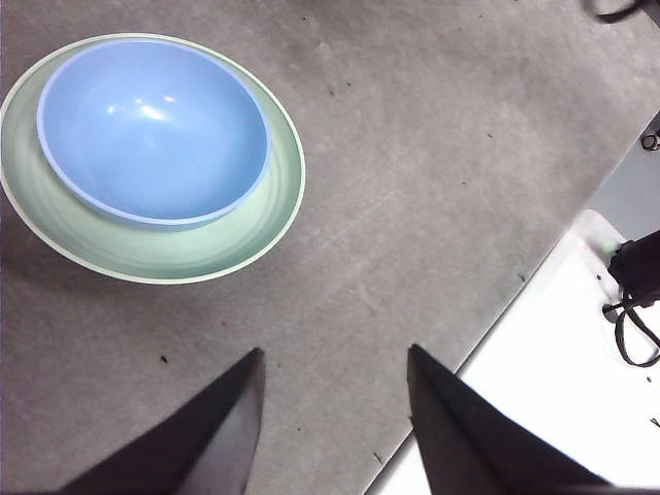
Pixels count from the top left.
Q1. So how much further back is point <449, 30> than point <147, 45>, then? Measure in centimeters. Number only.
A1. 23

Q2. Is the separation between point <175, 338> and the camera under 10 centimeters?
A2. No

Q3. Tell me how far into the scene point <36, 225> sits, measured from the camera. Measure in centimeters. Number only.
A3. 27

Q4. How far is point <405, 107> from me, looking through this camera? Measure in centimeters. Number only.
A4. 47

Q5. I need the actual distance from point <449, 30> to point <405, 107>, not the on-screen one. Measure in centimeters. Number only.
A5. 15

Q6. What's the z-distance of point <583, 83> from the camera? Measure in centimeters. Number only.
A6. 62

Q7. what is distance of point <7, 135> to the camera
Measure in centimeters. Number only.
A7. 30

